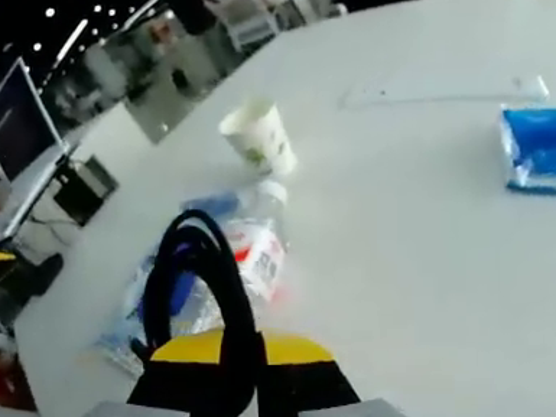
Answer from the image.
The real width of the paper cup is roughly 5.7 cm.
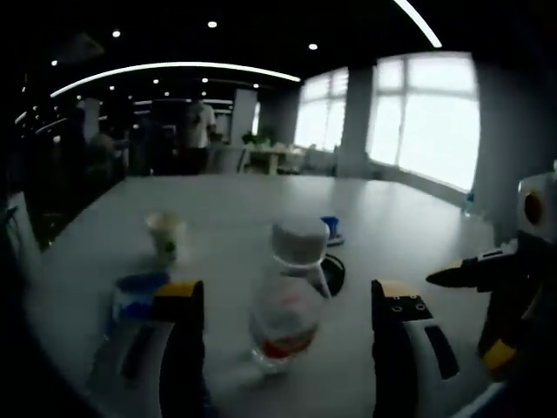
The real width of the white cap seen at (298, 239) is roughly 2.9 cm.
